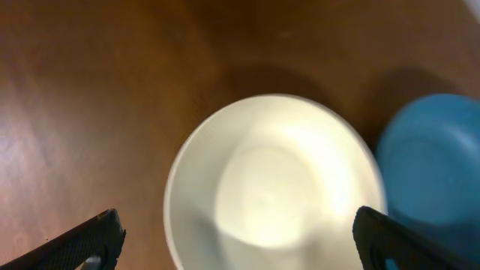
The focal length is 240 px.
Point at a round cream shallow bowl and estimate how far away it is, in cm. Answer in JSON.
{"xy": [274, 177], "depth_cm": 26.6}
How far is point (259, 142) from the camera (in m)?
0.266
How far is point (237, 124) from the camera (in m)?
0.241
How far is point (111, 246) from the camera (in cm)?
8.7
